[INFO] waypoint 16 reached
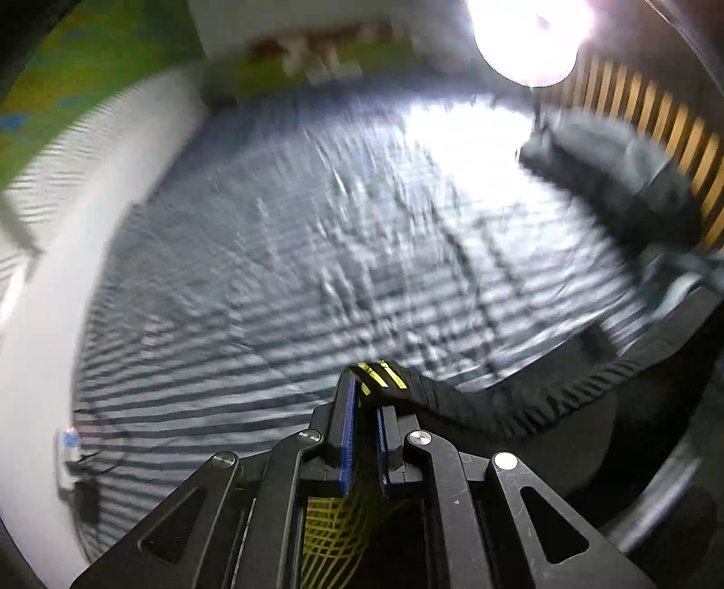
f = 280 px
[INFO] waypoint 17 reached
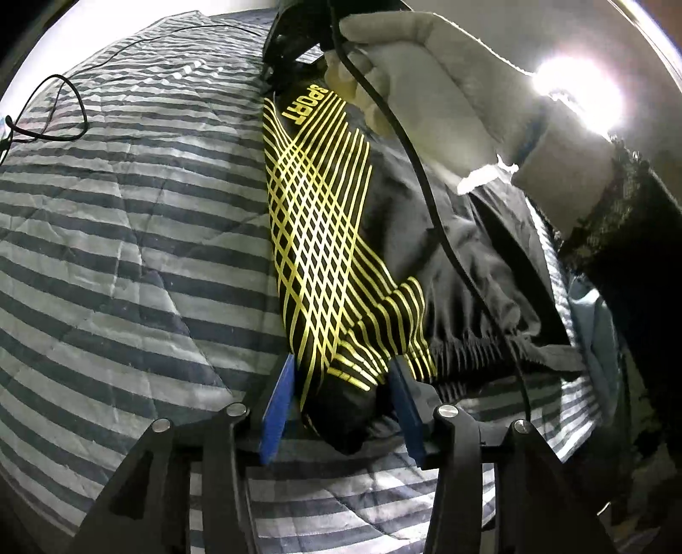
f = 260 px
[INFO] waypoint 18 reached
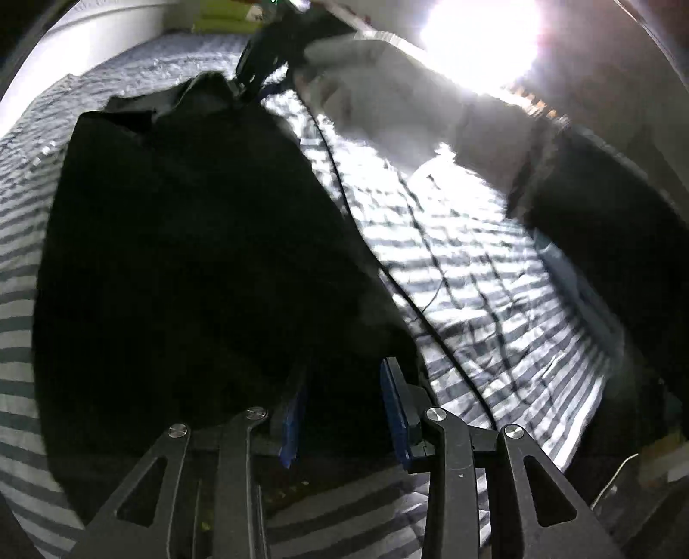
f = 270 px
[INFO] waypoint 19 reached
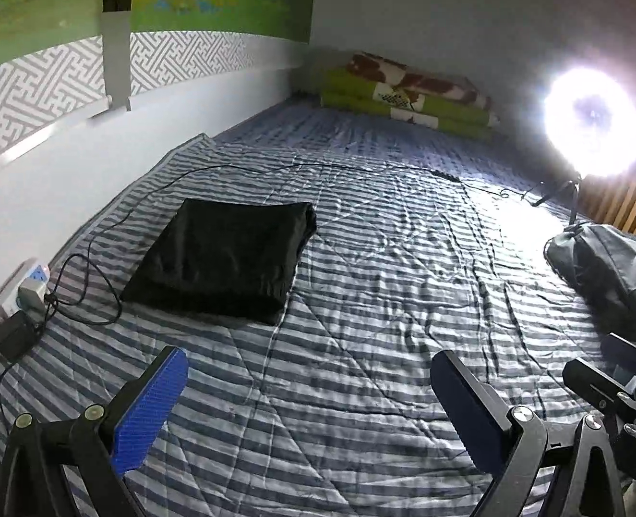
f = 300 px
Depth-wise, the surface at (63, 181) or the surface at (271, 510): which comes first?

surface at (271, 510)

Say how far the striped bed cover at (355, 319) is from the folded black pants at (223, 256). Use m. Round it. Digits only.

0.20

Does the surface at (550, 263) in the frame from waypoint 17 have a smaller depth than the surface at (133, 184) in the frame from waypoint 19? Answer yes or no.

Yes.

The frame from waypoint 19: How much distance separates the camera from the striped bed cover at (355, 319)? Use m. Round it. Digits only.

0.36

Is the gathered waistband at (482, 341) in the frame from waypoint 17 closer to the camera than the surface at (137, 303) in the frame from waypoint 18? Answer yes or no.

No.

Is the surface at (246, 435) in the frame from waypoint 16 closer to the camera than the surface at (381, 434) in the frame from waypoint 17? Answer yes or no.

No.

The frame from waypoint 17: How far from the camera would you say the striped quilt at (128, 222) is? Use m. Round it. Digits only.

0.12

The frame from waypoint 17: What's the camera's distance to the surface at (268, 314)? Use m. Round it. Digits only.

0.13

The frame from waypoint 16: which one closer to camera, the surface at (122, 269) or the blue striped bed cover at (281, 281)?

blue striped bed cover at (281, 281)

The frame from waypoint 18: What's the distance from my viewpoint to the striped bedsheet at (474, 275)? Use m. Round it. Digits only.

0.23

